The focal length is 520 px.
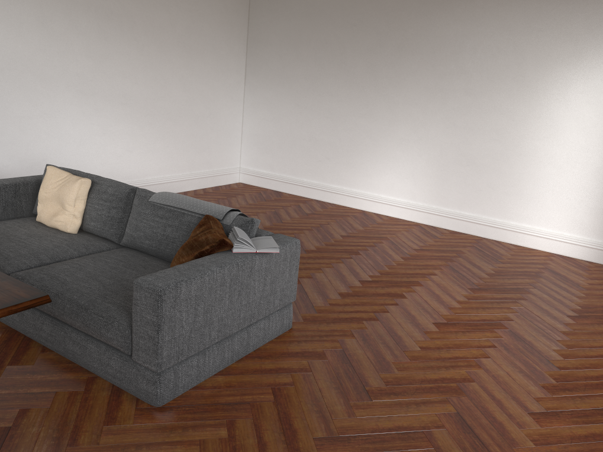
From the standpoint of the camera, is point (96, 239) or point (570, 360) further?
point (96, 239)

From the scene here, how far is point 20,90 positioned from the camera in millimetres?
5243

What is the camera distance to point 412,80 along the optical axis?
6665 millimetres

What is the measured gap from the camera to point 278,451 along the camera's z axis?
240 cm

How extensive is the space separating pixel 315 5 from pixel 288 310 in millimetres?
5143

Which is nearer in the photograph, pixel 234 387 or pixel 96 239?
pixel 234 387

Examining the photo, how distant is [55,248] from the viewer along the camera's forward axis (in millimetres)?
3620

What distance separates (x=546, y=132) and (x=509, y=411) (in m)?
4.04

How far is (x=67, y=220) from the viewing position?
3.96 meters

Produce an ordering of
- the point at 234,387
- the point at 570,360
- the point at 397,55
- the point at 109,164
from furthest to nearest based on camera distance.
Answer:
1. the point at 397,55
2. the point at 109,164
3. the point at 570,360
4. the point at 234,387

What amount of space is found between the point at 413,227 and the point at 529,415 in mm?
3934

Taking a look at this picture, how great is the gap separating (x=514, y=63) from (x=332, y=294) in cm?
367

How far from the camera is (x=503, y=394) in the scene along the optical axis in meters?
3.04

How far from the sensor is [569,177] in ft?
19.3

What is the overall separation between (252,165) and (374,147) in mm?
2123

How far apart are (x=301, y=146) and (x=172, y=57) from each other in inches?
84.7

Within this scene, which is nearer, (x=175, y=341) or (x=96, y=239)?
(x=175, y=341)

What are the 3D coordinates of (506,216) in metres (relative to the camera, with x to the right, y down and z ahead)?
(2.47, -0.12, 6.33)

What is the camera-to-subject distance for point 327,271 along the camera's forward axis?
4781 millimetres

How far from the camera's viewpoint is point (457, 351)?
11.5 feet

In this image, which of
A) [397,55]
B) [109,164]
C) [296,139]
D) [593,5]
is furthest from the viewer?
[296,139]

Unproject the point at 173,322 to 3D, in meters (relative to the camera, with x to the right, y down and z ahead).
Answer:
(-0.63, 0.48, 2.59)

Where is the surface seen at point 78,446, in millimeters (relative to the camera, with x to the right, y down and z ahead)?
(-990, 979, 2310)
